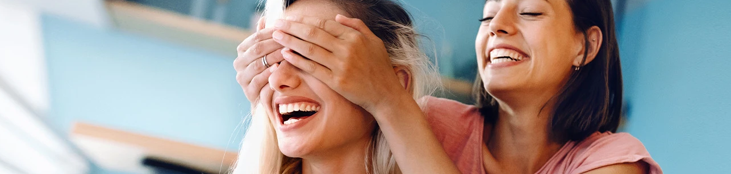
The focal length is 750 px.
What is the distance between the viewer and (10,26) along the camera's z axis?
6.19 feet

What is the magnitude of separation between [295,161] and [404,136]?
21cm

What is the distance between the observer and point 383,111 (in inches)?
24.9

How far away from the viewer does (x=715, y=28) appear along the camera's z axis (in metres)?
0.89

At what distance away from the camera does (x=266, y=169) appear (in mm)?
790

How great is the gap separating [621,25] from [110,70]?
1379mm

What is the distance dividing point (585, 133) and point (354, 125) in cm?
23

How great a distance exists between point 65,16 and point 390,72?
1394mm

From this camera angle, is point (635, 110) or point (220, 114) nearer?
point (635, 110)

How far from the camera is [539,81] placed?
72 centimetres

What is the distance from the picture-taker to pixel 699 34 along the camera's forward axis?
89cm

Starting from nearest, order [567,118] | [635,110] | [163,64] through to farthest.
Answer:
[567,118] → [635,110] → [163,64]

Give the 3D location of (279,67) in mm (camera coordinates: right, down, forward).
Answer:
(-78, -18, 677)

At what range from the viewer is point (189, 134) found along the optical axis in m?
1.84

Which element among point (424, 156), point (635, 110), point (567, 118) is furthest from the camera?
point (635, 110)

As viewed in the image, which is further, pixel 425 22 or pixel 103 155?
pixel 103 155

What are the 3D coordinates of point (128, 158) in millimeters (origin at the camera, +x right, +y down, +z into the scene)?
(-554, 168, 1760)

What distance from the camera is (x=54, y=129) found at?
196 centimetres

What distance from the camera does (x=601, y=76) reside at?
744mm

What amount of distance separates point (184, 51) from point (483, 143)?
1151mm

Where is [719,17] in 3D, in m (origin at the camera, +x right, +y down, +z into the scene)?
(0.43, -0.08, 0.89)

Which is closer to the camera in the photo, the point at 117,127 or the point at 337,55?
the point at 337,55
